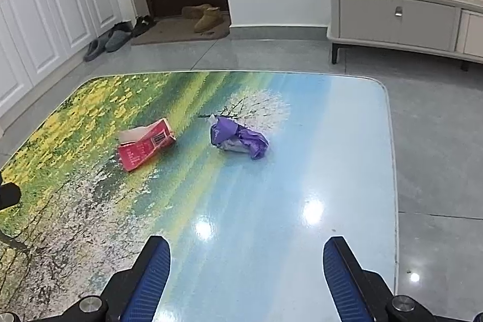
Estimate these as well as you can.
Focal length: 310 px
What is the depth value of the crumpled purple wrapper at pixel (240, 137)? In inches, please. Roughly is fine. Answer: That's 14 in.
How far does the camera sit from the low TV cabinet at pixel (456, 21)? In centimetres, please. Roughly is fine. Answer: I'd estimate 110 cm.
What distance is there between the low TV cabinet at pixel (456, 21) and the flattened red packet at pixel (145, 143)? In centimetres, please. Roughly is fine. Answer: About 146 cm, straight-line.
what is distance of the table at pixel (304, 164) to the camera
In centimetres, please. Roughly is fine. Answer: The table at pixel (304, 164) sits about 34 cm away.
